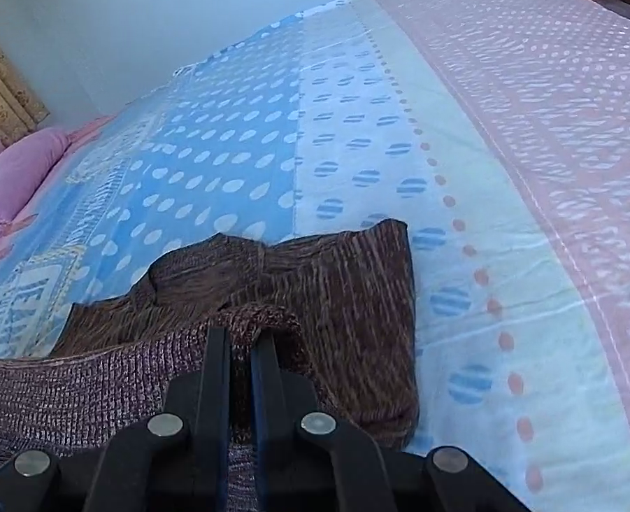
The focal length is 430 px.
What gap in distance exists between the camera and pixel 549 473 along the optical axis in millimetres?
198

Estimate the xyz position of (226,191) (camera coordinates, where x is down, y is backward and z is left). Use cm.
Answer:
(-8.7, -56.7, 11.9)

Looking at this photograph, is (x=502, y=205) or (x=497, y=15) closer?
(x=502, y=205)

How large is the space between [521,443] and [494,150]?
11.56 inches

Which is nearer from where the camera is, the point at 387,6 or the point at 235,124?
the point at 235,124

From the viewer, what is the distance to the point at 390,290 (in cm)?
33.3

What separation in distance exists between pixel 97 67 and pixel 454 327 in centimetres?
251.5

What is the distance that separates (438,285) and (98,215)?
0.62 metres

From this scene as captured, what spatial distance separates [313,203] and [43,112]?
6.220 feet

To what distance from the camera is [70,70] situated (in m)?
2.08

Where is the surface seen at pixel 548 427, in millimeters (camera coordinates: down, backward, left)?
(103, -218, -145)

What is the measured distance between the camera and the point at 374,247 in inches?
14.48

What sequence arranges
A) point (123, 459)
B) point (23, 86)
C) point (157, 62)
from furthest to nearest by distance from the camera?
point (157, 62)
point (23, 86)
point (123, 459)

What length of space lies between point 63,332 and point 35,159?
3.189ft

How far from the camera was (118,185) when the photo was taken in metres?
0.77

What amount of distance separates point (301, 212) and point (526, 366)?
0.29 meters

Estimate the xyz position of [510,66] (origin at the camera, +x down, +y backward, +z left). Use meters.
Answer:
(-0.249, -0.509, -0.281)

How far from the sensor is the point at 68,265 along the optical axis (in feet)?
2.00

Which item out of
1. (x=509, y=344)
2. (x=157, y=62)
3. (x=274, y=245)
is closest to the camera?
(x=509, y=344)

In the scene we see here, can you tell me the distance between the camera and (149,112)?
1.10m

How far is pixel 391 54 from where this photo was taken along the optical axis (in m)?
0.69

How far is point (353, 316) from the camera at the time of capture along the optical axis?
0.33 meters
